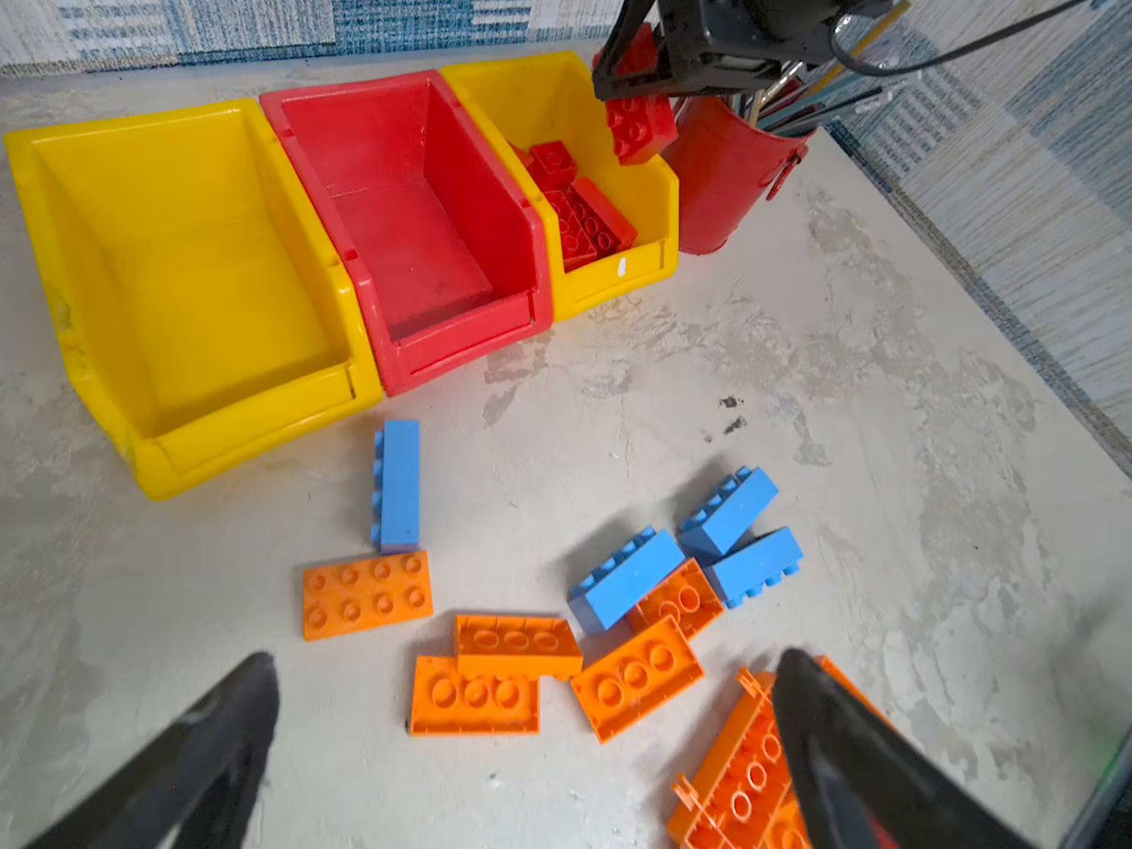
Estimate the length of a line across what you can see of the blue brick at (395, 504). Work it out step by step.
Real size ≈ 6.6 cm
Endpoints: (395, 421), (395, 553)
Size in pixels = 553 - 421 = 132 px
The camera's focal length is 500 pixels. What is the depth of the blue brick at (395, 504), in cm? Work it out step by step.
Distance from the camera = focal length × real size / size in pixels = 500 × 6.6 / 132 = 25.0 cm
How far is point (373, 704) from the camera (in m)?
0.251
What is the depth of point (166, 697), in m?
0.233
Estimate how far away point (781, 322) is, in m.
0.440
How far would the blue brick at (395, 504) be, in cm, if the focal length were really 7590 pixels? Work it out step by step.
Distance from the camera = focal length × real size / size in pixels = 7590 × 6.6 / 132 = 379.5 cm
